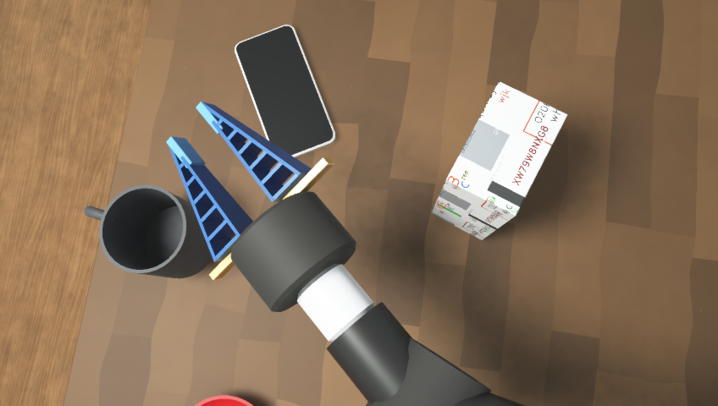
Question: what's the real distance the mug at 151,233 to the phone at 284,91
A. 12.3 inches
B. 18.7 inches
C. 8.1 inches
D. 5.4 inches
Answer: C.

Question: Need depth of the phone at 284,91 from the camera.
A. 14.9 inches
B. 9.1 inches
C. 39.9 inches
D. 24.4 inches
Answer: D.

Question: What is the direct line distance between the box at 498,161 and the surface at 92,233?
A. 31.6 inches
B. 51.3 inches
C. 83.4 inches
D. 19.4 inches
Answer: B.

